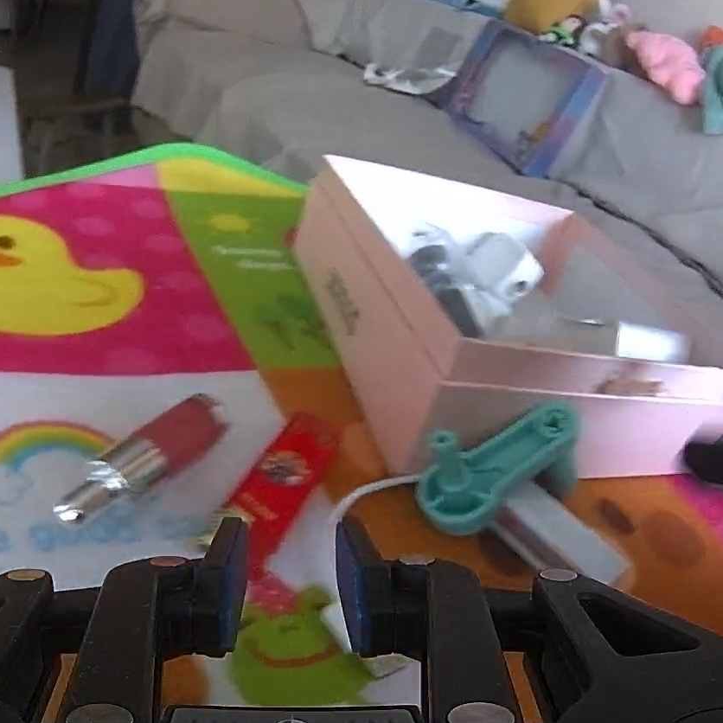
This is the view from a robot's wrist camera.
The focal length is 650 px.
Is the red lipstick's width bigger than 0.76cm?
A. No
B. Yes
B.

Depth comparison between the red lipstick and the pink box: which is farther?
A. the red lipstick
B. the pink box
B.

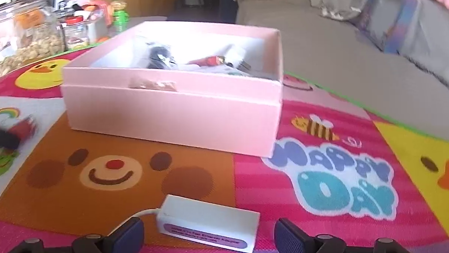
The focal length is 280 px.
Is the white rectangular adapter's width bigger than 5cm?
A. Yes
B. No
B.

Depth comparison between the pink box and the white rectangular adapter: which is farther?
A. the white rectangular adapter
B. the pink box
B.

